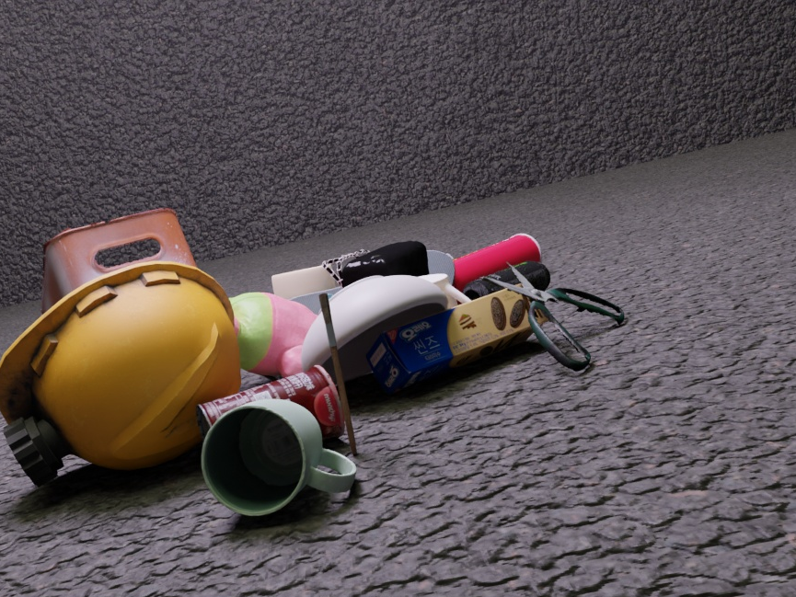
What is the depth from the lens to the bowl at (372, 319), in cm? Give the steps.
Edges: (306, 371), (419, 277)
Physical size parallel to the image plane ~ 16.1 cm
Size in the image = sqrt((419 - 306)**2 + (371 - 277)**2) = 147 px
Focal length ~ 840 px
Distance = focal length * physical size / size in the image = 840 * 16.1 / 147 = 92.0 cm
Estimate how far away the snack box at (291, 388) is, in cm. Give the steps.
Edges: (197, 406), (340, 405)
Physical size parallel to the image plane ~ 13.1 cm
Size in the image = sqrt((340 - 197)**2 + (406 - 405)**2) = 143 px
Distance = focal length * physical size / size in the image = 840 * 13.1 / 143 = 77.0 cm
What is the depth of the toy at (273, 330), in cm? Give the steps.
Edges: (234, 317), (316, 317)
Physical size parallel to the image plane ~ 10.1 cm
Size in the image = 316 - 234 = 82 px
Distance = focal length * physical size / size in the image = 840 * 10.1 / 82 = 103.5 cm
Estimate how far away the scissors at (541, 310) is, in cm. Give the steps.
Edges: (485, 276), (592, 363)
Physical size parallel to the image plane ~ 14.7 cm
Size in the image = sqrt((592 - 485)**2 + (363 - 276)**2) = 138 px
Distance = focal length * physical size / size in the image = 840 * 14.7 / 138 = 89.5 cm
